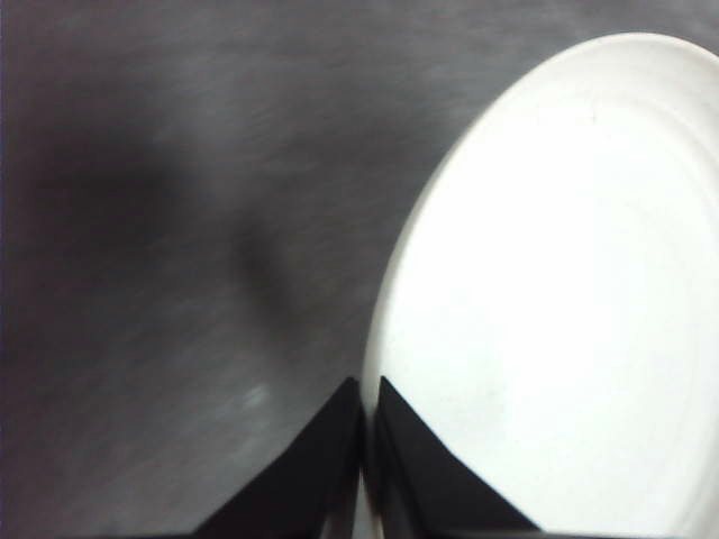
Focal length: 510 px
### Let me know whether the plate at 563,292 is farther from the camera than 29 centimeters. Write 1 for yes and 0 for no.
0

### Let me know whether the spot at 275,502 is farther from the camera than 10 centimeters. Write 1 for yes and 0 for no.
0

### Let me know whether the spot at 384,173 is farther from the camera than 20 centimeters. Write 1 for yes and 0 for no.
1

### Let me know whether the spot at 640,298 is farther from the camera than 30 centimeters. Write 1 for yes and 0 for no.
0

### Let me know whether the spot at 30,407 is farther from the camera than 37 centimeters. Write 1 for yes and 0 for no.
0

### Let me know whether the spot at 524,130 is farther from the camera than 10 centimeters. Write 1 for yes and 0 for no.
1

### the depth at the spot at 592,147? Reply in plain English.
Depth: 15.2 centimeters.

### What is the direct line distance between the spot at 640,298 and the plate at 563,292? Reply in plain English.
Looks like 3.9 centimeters.

